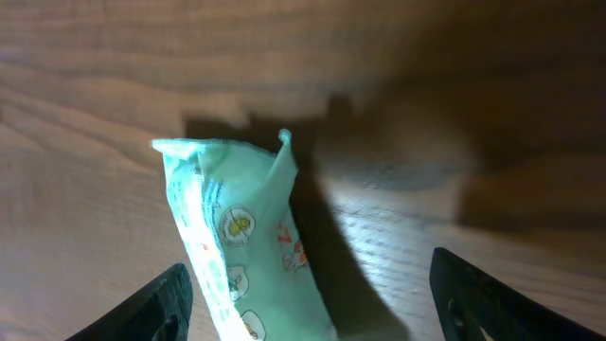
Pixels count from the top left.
How far should you strafe to line up with the teal tissue pack seen at (230, 180)?
1) right 2 cm
2) left 2 cm
Answer: 2) left 2 cm
Estimate how much forward motion is left before the fingertips draw even with the teal tissue pack seen at (230, 180). Round it.
Answer: 2 cm
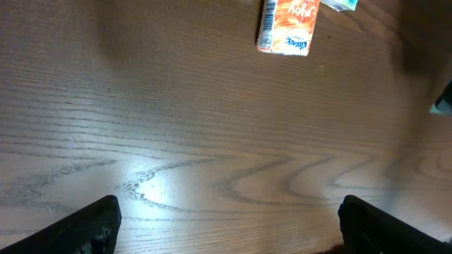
How far should you strafe to line up with the orange box seen at (289, 15)?
1) left 6 cm
2) right 6 cm
Answer: 2) right 6 cm
Estimate how much forward motion is left before the fingertips draw even with the orange box seen at (289, 15).
1) 9 cm
2) 4 cm
3) 18 cm
Answer: 3) 18 cm
